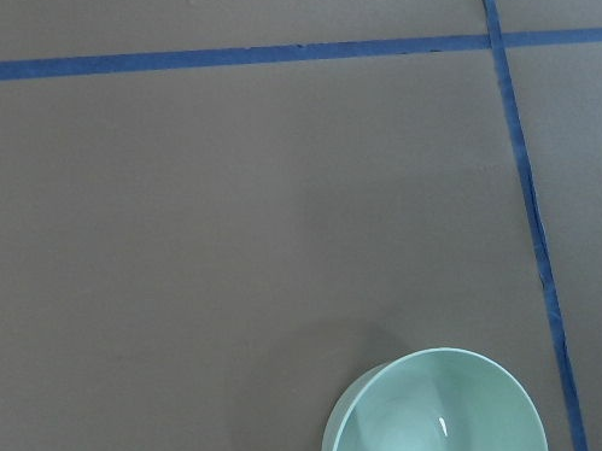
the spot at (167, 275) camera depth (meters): 0.285
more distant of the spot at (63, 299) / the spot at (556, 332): spot at (556, 332)
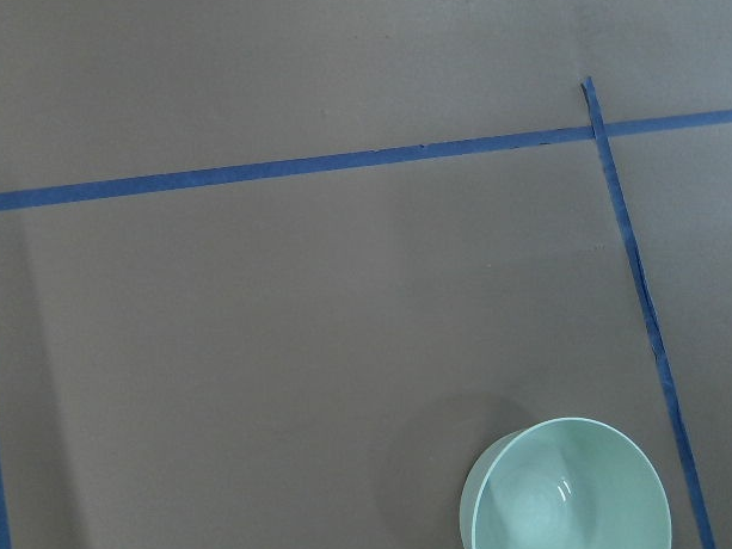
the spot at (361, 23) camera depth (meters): 0.361
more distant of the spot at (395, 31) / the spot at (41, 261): spot at (395, 31)
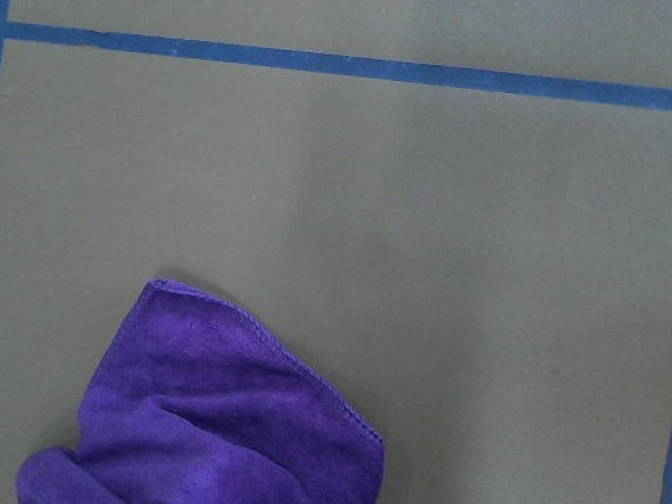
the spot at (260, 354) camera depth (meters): 0.324
